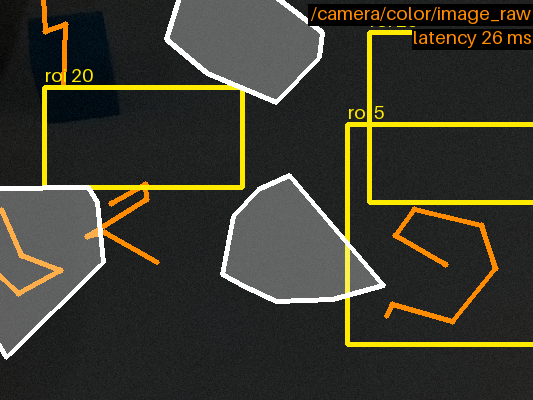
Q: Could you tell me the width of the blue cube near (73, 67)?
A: 0.048 m
